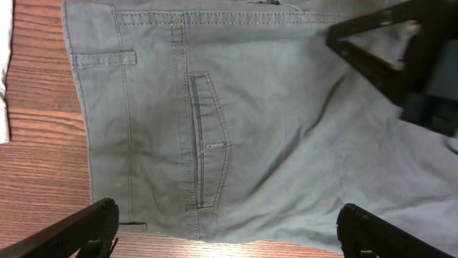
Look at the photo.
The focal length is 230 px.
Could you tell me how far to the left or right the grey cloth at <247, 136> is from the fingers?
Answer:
0.7 inches right.
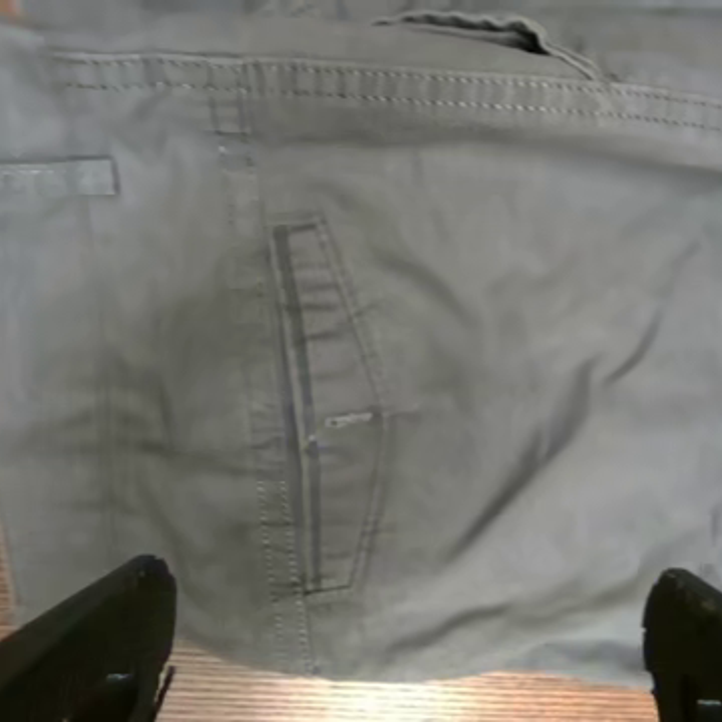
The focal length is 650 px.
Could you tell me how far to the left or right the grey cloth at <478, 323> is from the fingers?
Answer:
0.9 inches right.
